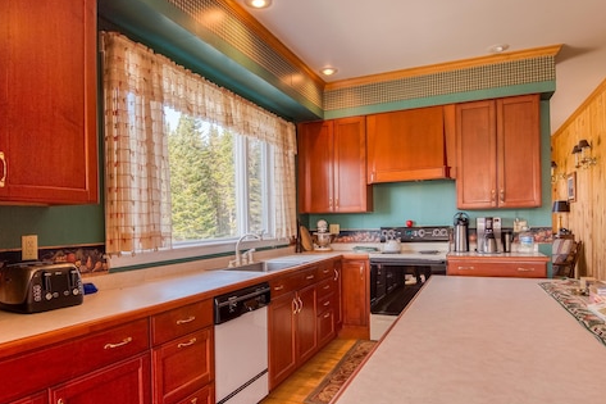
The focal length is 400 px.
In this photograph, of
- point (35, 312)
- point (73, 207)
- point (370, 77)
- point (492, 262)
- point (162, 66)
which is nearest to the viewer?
point (35, 312)

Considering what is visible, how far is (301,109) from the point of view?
159 inches

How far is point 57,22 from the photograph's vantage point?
5.34 feet

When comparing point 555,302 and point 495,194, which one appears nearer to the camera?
point 555,302

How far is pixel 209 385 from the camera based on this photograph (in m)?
2.01

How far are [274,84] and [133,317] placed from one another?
2.29m

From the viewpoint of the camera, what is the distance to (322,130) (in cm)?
445

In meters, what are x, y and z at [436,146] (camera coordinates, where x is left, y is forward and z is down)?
(-1.31, 3.99, -0.54)

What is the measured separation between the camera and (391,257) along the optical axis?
385cm

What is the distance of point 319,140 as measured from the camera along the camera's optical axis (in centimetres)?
446

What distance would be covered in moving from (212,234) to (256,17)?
1636 mm

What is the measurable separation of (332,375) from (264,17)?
8.93ft

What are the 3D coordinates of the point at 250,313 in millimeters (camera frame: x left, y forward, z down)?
(313, 2368, 665)

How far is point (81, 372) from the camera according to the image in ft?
4.51

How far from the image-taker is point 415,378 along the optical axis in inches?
33.3

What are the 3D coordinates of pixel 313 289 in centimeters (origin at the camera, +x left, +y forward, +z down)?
(-8, 333, 73)

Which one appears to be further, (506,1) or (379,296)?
(379,296)

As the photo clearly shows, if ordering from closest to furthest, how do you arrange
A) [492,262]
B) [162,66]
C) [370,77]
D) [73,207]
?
[73,207]
[162,66]
[492,262]
[370,77]

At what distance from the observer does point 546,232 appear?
12.7 ft

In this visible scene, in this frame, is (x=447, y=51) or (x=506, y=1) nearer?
(x=506, y=1)

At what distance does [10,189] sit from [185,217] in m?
1.42

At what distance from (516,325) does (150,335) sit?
4.54 feet

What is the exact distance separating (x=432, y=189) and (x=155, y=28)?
121 inches
